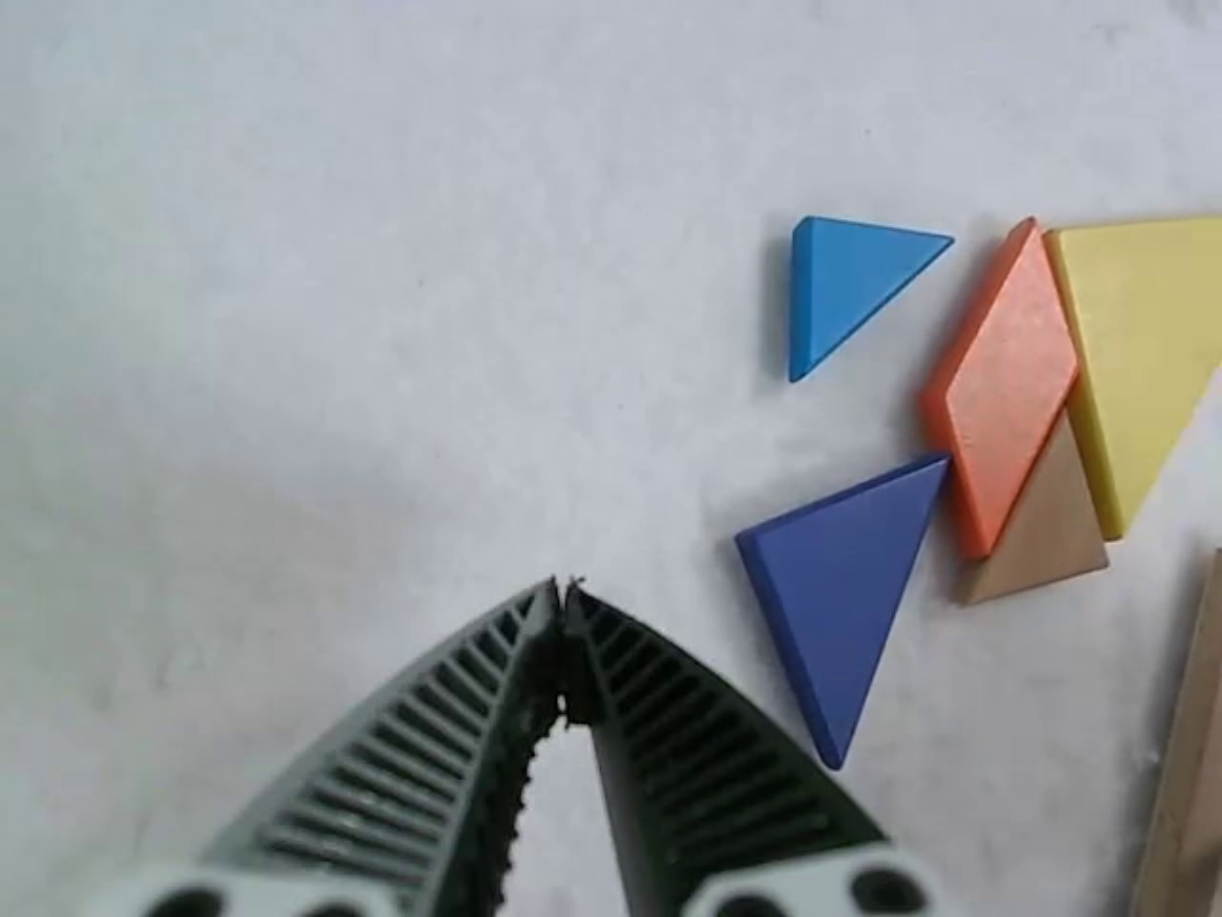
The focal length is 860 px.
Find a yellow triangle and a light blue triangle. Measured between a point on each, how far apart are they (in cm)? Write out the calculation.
Yellow triangle: at (1138, 281), depth ≈ 18.5 cm
Light blue triangle: at (850, 268), depth ≈ 17.4 cm
Gap in the image plane ≈ 6.4 cm
Depth gap = 18.5 − 17.4 = 1.1 cm
Straight-line distance = √(gap in the image plane² + depth gap²) = √(6.4² + 1.1²) = 6.5 cm
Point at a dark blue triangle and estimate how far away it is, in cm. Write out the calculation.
Location: (829, 564)
Edges: (742, 560), (894, 613)
Size in pixels = √((894 − 742)² + (613 − 560)²) = 161 px
True size ≈ 3.1 cm
Distance from the camera = focal length × true size / size in pixels = 860 × 3.1 / 161 = 16.6 cm
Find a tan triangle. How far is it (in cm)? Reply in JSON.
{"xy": [1051, 543], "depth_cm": 17.4}
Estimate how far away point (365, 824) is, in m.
0.085
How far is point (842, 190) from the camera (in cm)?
18.5
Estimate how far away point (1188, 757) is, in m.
0.181
